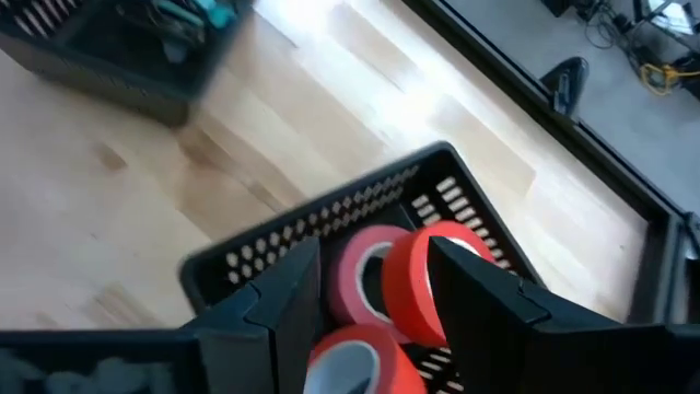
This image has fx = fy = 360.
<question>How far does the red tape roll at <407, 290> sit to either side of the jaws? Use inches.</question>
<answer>right by 0.7</answer>
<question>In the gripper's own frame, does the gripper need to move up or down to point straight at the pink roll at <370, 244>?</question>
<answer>down</answer>
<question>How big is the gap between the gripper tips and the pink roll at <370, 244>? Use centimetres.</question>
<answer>8.6</answer>
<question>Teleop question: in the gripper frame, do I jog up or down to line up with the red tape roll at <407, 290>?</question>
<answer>down</answer>
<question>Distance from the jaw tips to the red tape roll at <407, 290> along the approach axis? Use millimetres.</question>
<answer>45</answer>
